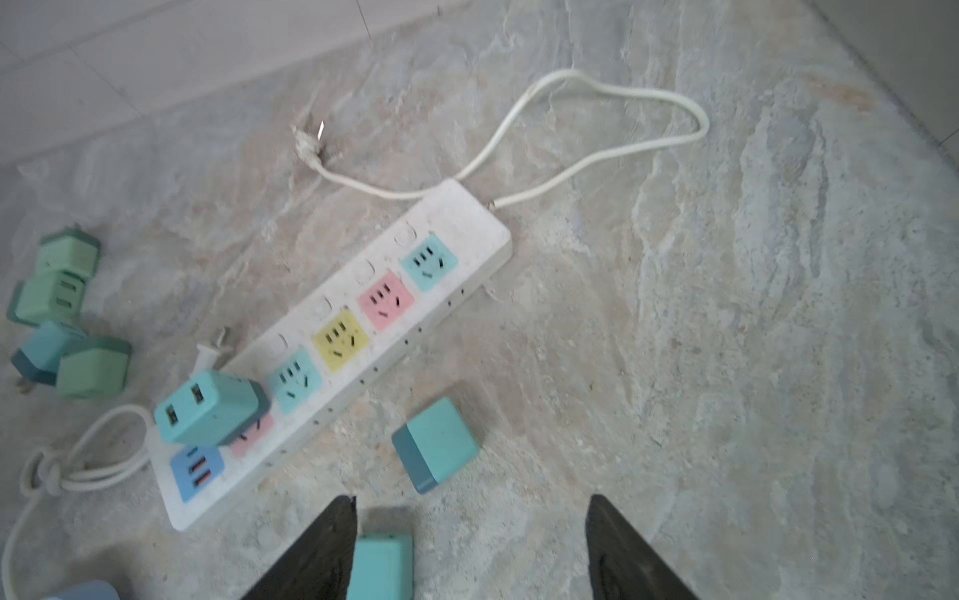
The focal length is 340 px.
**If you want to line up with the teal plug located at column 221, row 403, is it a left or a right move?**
left

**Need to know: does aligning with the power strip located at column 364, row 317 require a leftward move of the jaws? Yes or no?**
yes

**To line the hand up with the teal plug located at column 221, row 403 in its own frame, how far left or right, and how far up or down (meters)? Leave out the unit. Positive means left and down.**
(0.157, 0.053)

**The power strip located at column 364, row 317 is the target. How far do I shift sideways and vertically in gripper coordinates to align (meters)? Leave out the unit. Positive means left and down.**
(0.079, 0.028)

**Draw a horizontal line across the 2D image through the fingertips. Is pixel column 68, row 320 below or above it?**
above

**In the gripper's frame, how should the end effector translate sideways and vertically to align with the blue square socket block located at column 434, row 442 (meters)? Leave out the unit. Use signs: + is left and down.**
(0.021, 0.078)

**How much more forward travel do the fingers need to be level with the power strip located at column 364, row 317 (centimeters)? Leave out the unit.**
16.9

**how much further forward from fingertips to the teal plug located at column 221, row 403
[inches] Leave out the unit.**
4.2

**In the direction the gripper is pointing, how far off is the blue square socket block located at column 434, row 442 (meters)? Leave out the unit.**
0.100

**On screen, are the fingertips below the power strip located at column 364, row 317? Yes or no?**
yes

